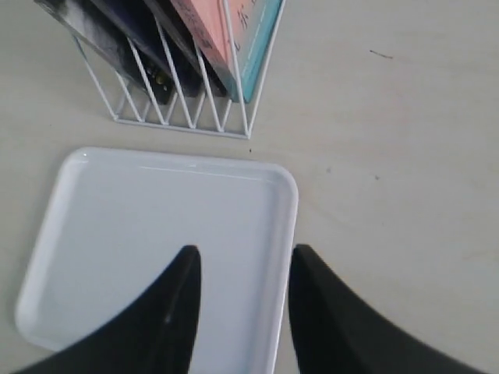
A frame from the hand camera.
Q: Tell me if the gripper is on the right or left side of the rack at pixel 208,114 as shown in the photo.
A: Right.
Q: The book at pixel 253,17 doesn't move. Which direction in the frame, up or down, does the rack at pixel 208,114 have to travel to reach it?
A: Up.
